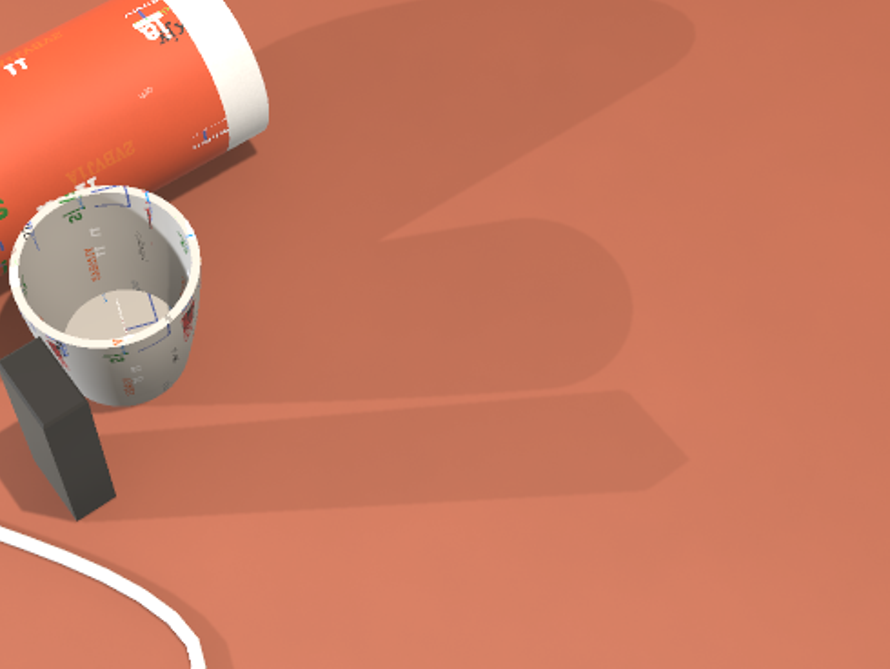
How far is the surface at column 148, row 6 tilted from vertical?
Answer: 78°
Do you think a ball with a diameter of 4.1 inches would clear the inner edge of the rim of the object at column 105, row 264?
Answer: No
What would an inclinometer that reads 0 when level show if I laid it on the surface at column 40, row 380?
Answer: 0°
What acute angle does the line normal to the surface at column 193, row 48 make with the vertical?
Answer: 28°
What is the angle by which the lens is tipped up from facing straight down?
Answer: 29°
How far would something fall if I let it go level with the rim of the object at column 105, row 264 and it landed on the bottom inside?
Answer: 1.8 inches
